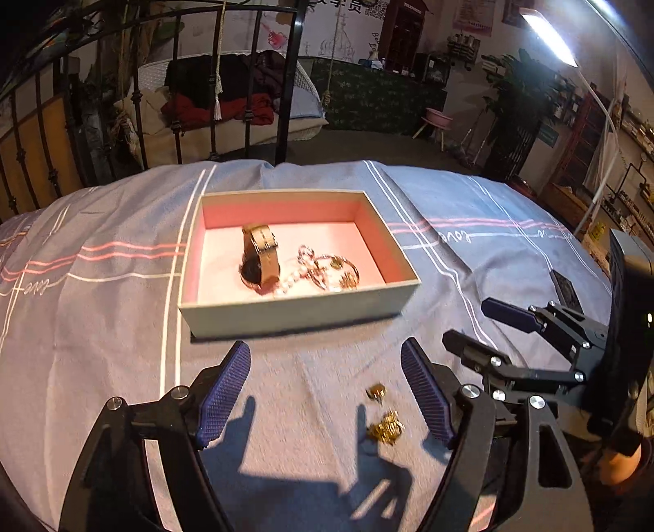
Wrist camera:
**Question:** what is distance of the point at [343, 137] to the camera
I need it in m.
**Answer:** About 2.070 m

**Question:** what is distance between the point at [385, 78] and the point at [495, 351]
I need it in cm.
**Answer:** About 274.7 cm

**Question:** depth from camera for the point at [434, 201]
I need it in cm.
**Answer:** About 40.1 cm

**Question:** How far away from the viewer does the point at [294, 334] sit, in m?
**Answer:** About 0.208 m

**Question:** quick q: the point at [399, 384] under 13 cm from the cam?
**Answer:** No

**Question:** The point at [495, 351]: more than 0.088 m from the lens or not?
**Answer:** Yes

